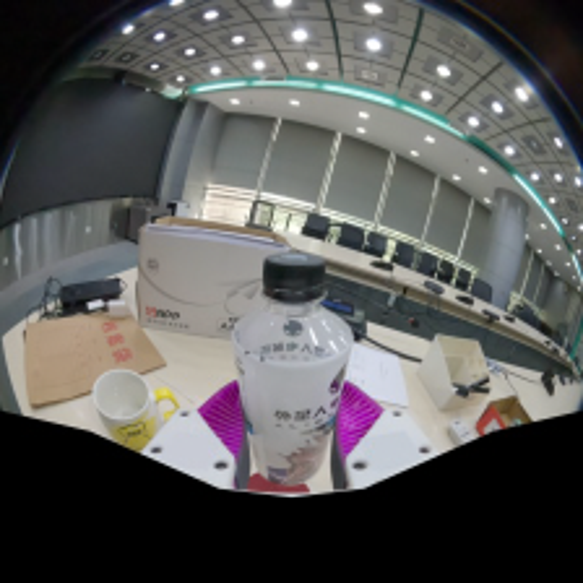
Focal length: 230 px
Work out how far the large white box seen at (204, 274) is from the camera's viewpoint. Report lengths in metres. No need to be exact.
~0.41 metres.
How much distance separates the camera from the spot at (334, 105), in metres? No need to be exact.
~2.83 metres.
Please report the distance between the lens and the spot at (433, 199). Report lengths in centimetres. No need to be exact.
~462 centimetres.
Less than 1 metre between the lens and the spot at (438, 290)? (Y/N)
N.
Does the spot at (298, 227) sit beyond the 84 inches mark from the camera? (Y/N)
Y.
